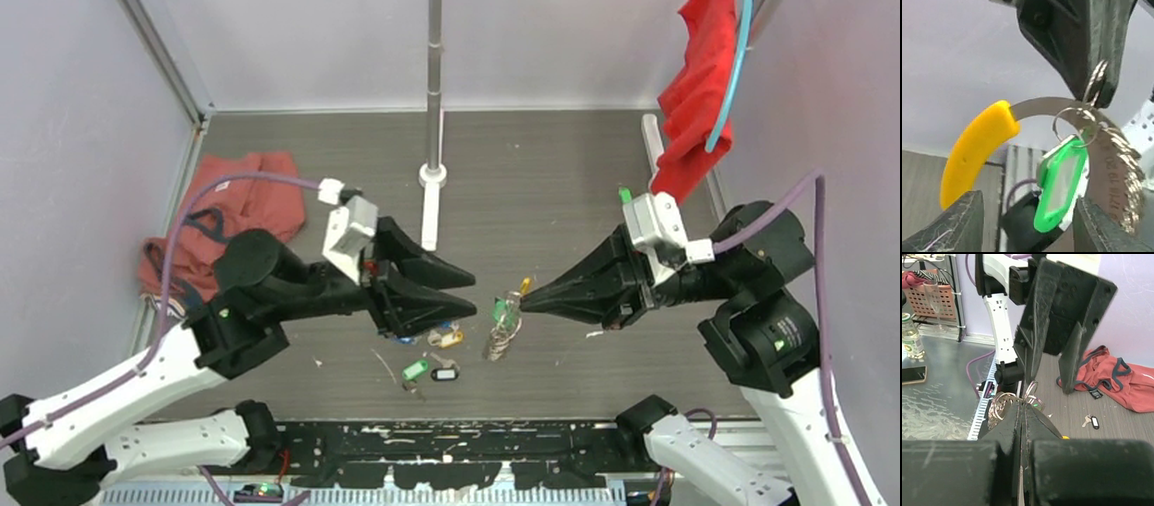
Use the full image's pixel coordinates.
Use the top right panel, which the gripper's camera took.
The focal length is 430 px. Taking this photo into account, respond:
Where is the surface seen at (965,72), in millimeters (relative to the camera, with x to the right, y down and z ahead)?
(-110, -94, 768)

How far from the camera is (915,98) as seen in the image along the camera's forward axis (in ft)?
2.612

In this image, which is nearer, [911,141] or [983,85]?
[983,85]

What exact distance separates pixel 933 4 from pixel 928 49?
0.079 m

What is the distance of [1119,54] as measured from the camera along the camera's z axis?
0.579 ft

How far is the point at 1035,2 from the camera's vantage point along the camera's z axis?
0.724 feet

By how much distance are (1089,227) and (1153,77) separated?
2.342 feet

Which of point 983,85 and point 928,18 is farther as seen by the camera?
point 983,85

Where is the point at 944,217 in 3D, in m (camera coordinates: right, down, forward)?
(-0.023, 0.025, 0.117)

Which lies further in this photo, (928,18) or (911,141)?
(911,141)

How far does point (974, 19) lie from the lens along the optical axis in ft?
2.348

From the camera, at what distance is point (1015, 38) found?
28.97 inches

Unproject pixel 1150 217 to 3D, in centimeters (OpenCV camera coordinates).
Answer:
(22.5, 16.9, 77.6)

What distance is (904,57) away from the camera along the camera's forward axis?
75.1 centimetres

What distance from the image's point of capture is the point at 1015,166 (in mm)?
809

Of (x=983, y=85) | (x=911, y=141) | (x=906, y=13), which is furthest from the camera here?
(x=911, y=141)

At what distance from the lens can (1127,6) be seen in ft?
0.600

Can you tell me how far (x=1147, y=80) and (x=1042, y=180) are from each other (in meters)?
0.653

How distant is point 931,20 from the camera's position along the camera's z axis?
0.716 m

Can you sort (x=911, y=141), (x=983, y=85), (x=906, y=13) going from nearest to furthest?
(x=906, y=13) → (x=983, y=85) → (x=911, y=141)

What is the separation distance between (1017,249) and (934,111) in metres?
0.378

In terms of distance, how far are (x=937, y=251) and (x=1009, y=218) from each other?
0.454 metres
